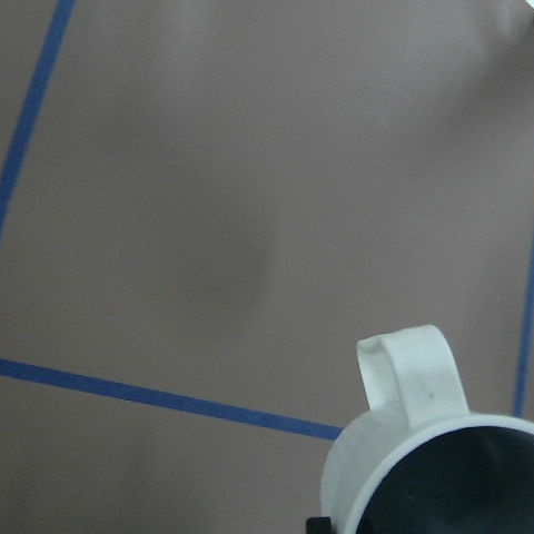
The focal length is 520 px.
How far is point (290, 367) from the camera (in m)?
0.37
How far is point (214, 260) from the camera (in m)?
0.36
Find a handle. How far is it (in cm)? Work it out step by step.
Location: (408, 367)
Endpoints: (398, 332), (422, 421)
Span in pixels = sqrt((422 - 398)^2 + (421 - 332)^2) = 92 px
Physical span: about 2.9 cm
Distance = focal length * physical span / span in pixels = 520 * 2.9 / 92 = 16.4 cm
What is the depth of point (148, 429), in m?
0.34
